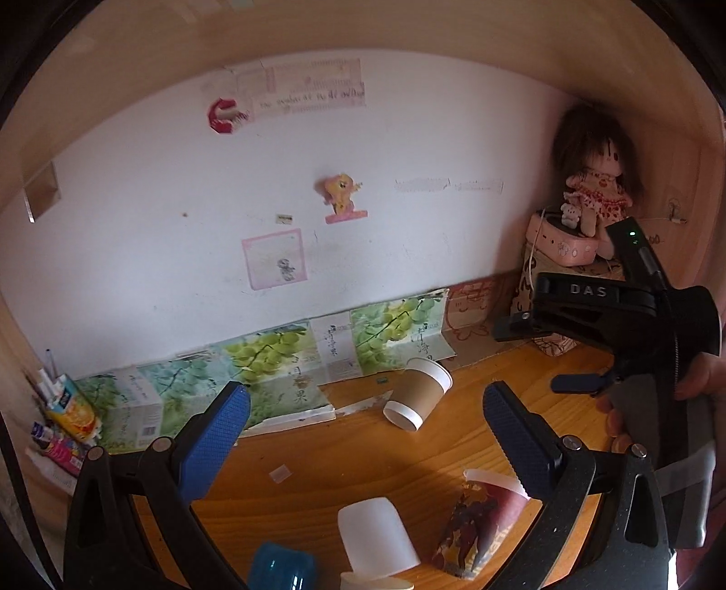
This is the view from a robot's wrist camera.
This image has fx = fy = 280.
Is point 338,183 at less than 0.14 metres from the camera? True or false? Answer: False
Along the viewing direction, how far away is point 194,326? Answer: Approx. 0.330 metres
Estimate how far from the lens point 464,531 is. Answer: Approx. 0.177 metres
Determine the distance from point 437,75 to point 464,531. Answer: Approx. 0.477 metres
Based on this photo, what's the distance between point 282,329 and point 353,383? Answer: Approx. 0.135 metres
Next: point 437,75 or point 282,329, which is closer to the camera? Answer: Point 437,75
